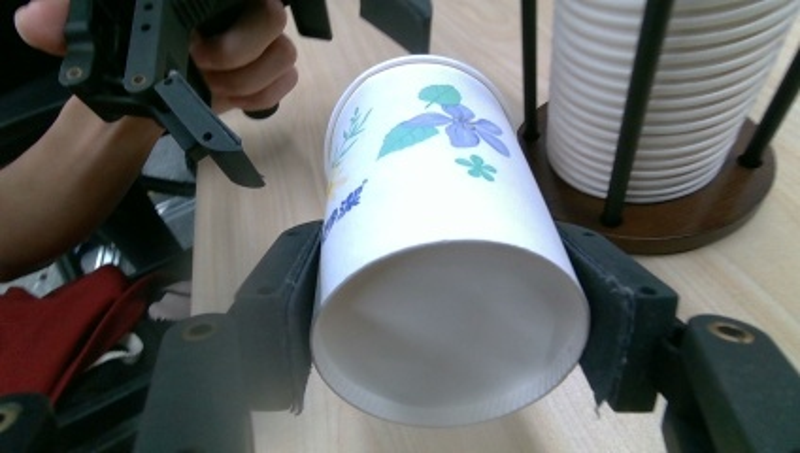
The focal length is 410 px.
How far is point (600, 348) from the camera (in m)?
0.07
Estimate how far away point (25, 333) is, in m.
0.24
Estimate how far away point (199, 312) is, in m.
0.21
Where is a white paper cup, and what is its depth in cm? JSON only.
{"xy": [451, 325], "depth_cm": 6.6}
